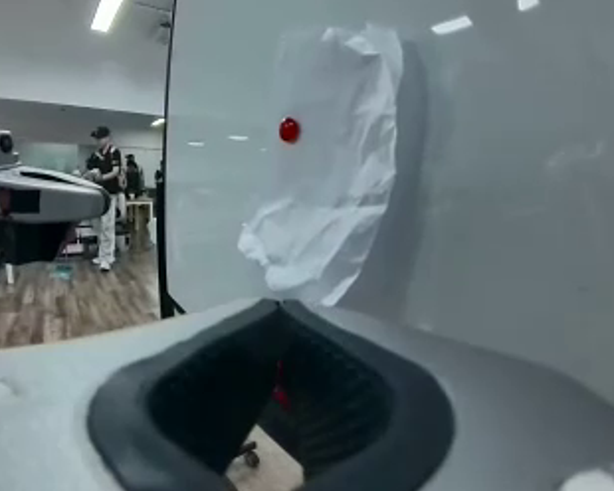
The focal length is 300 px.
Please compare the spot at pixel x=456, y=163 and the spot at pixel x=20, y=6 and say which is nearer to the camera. It looks like the spot at pixel x=456, y=163 is nearer.
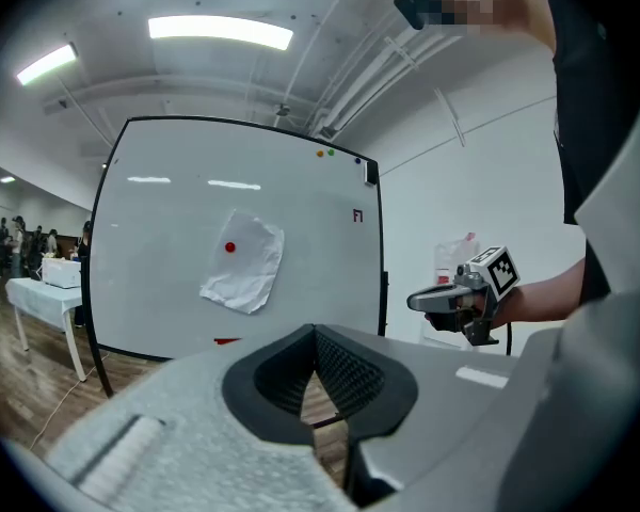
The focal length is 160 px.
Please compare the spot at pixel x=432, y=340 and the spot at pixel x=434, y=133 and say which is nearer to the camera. It looks like the spot at pixel x=432, y=340 is nearer.
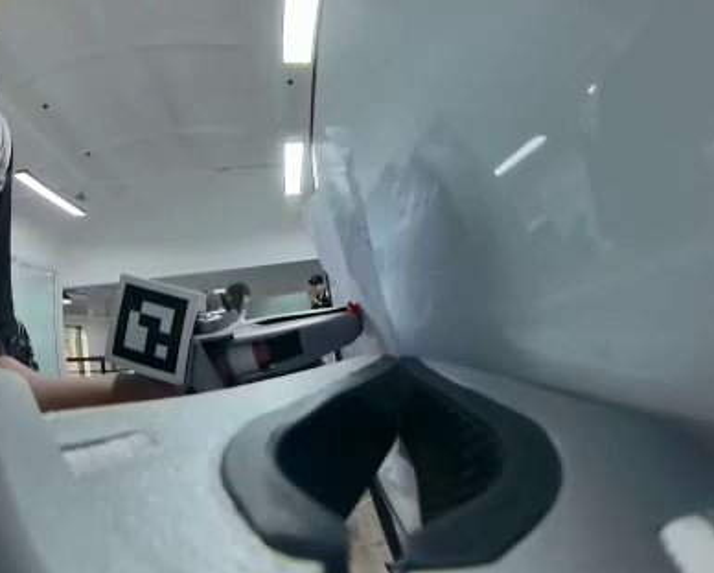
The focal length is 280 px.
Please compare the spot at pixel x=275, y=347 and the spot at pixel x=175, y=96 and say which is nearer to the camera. It looks like the spot at pixel x=275, y=347 is nearer.
